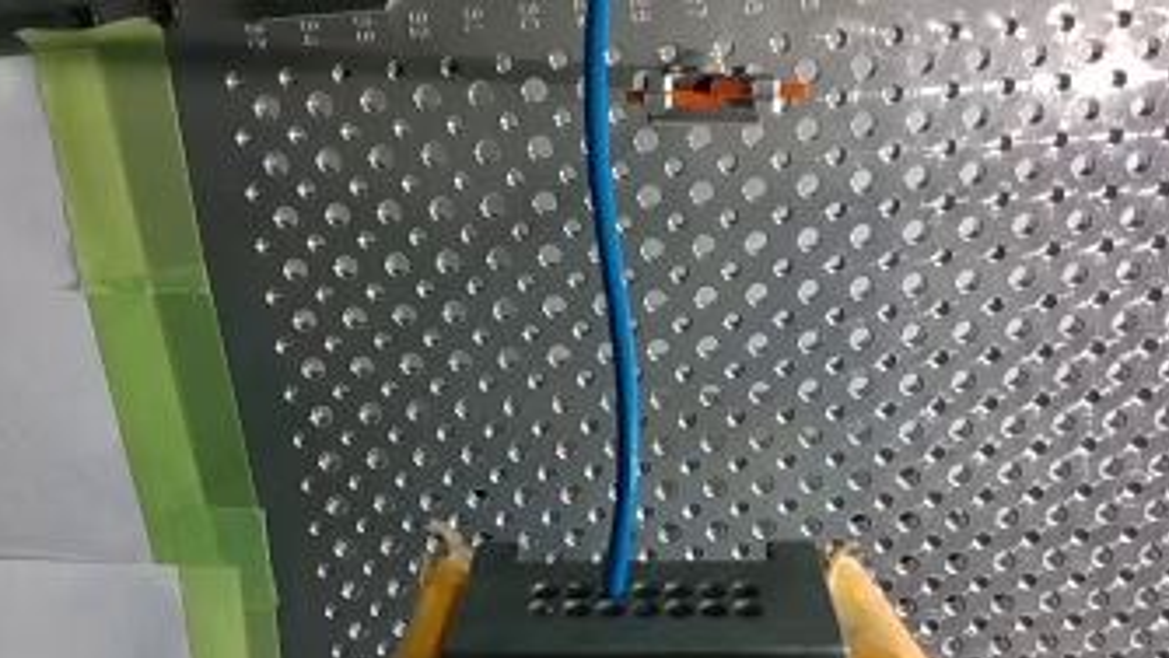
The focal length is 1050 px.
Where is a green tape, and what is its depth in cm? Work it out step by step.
Location: (162, 351)
Opposite edges: (125, 440), (237, 413)
Span in pixels = sqrt((237 - 125)**2 + (440 - 413)**2) = 115 px
True span ~ 5.0 cm
Distance from the camera = focal length * true span / span in pixels = 1050 * 5.0 / 115 = 45.7 cm
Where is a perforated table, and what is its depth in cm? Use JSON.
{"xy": [1016, 351], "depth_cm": 41.6}
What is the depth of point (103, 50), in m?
0.387
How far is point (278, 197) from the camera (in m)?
0.403
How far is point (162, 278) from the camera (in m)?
0.415
